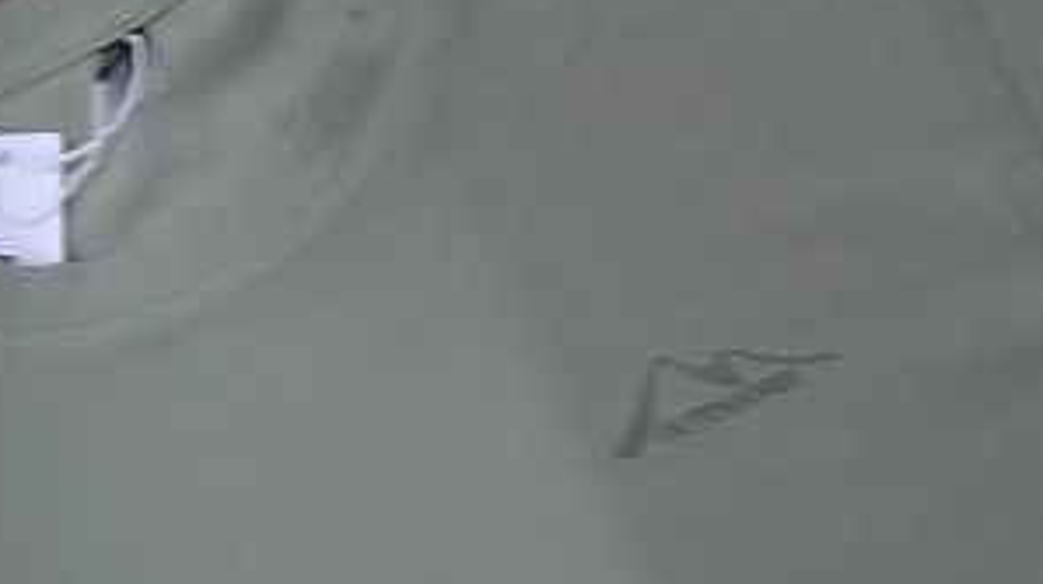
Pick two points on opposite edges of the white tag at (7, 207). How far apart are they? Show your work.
True size ~ 3.5 cm
Edges: (7, 134), (7, 260)
Size in pixels = 260 - 134 = 126 px
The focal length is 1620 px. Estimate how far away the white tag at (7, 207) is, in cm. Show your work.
Distance from the camera = focal length * true size / size in pixels = 1620 * 3.5 / 126 = 45.0 cm
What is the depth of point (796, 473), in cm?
36.8
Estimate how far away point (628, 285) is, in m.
0.381
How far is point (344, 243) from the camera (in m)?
0.408
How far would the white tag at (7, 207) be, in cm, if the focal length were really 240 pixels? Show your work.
Distance from the camera = focal length * true size / size in pixels = 240 * 3.5 / 126 = 6.7 cm
